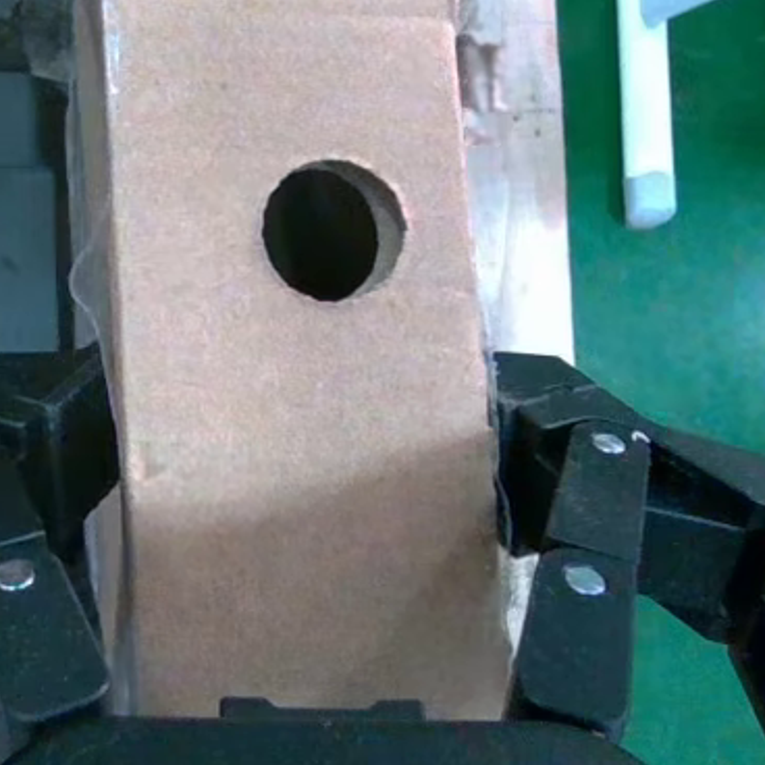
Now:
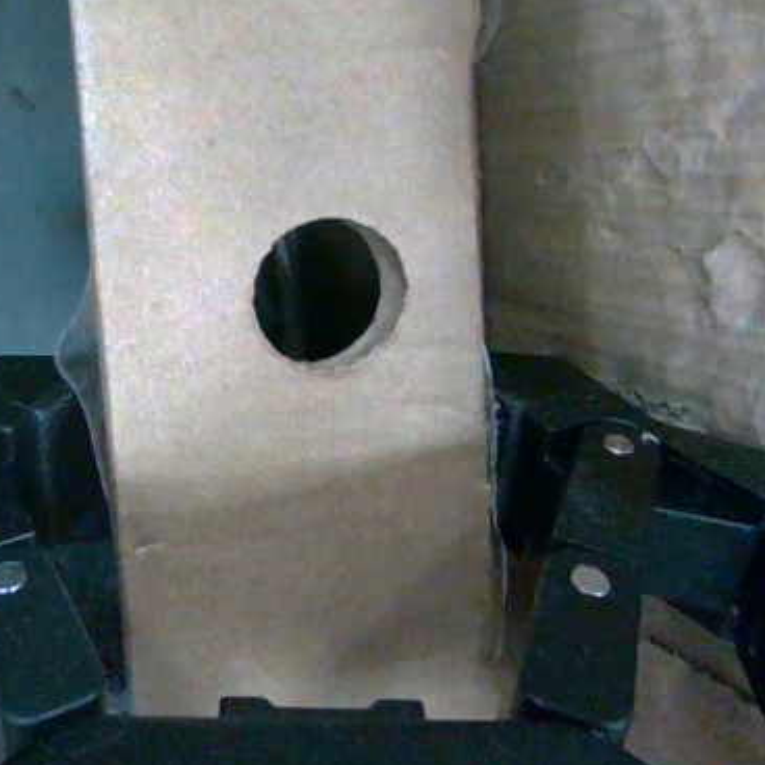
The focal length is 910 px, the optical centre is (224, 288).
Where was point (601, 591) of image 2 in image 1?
on the gripper
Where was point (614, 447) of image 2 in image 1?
on the gripper
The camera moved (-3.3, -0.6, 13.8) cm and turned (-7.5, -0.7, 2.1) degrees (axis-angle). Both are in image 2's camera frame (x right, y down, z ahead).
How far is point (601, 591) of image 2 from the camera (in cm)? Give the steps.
In image 1: it moves with the camera, so can't triangulate
Estimated depth ≈ 8.8 cm
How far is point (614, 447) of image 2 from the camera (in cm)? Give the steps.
In image 1: it moves with the camera, so can't triangulate
Estimated depth ≈ 11.1 cm
